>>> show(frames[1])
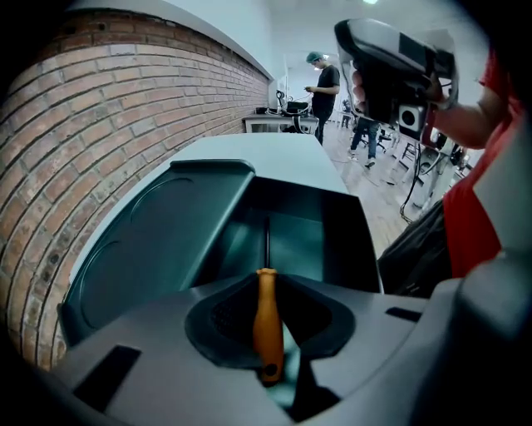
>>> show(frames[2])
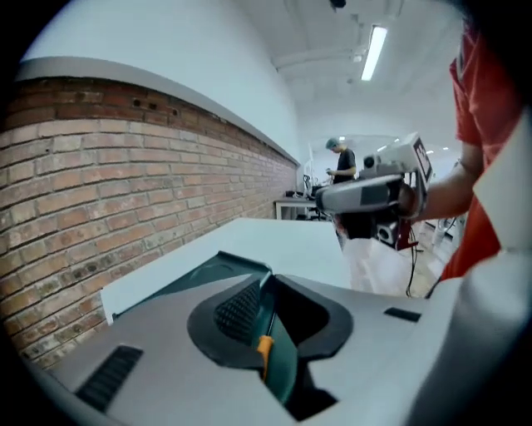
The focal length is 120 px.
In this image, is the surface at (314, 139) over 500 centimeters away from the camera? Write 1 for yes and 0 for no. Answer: 0
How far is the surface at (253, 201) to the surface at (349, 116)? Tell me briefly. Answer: I'd say 336.9 centimeters.
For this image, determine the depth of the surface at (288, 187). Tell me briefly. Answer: Depth: 246.7 centimeters.
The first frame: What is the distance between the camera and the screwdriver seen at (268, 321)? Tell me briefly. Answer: 8.1 centimeters from the camera.
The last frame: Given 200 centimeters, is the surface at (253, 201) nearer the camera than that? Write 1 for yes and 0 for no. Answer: 1
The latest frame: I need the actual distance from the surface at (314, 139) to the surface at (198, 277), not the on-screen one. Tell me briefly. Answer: About 366.0 centimeters, straight-line.
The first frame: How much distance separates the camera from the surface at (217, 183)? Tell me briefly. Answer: I'd estimate 13.1 centimeters.
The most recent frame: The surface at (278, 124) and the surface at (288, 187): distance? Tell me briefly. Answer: Close to 126.3 centimeters.
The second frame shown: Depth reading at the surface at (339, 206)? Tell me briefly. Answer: It's 11.9 centimeters away.
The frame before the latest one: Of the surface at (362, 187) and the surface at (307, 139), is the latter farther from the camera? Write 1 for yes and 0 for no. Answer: 0
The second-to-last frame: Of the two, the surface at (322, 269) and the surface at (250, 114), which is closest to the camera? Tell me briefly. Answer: The surface at (322, 269) is nearer the lens.
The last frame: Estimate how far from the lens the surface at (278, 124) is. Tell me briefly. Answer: About 140.3 centimeters from the camera.
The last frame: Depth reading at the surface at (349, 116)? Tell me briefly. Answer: Depth: 230.8 centimeters.
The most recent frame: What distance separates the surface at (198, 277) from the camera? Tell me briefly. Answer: About 20.8 centimeters from the camera.
